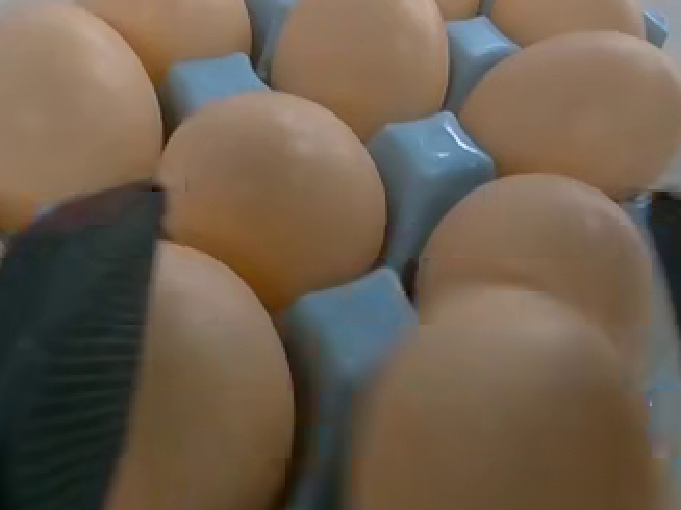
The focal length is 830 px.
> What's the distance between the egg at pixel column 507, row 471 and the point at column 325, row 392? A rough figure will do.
3 centimetres
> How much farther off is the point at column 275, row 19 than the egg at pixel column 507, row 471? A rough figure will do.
10 centimetres
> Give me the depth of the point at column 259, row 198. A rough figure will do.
13 centimetres
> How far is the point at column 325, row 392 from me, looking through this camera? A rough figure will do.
12 centimetres
